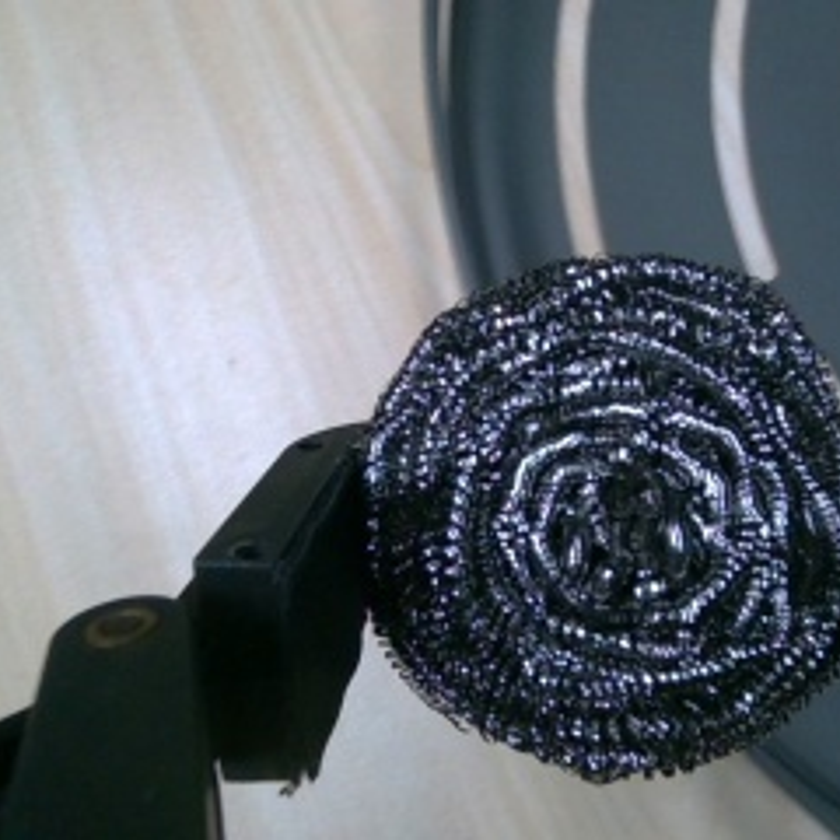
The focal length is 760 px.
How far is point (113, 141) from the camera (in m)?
0.203
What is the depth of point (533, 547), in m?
0.065
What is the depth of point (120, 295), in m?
0.199
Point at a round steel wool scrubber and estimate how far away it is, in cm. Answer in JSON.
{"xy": [614, 484], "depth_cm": 6.5}
